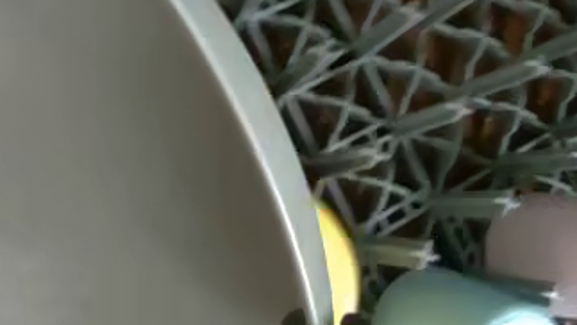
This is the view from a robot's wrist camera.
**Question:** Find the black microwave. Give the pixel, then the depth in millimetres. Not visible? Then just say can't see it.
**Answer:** can't see it

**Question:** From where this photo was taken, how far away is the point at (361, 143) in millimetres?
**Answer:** 353

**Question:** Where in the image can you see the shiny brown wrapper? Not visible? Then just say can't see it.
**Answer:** can't see it

